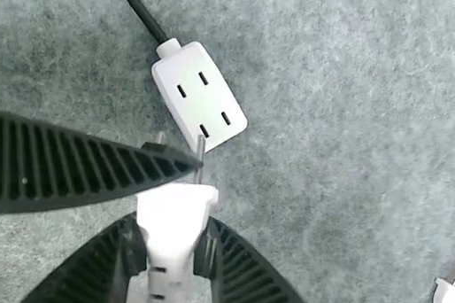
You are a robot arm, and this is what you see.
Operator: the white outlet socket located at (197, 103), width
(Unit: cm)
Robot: About 3.1 cm across.
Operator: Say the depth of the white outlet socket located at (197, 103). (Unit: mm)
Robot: Roughly 200 mm from the viewpoint.
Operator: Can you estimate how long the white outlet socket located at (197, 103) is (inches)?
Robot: Best guess, 2.3 in.
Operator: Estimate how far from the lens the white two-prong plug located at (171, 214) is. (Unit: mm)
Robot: That's 125 mm.
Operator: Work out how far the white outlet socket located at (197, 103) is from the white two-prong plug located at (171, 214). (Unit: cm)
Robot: Best guess: 8.8 cm.
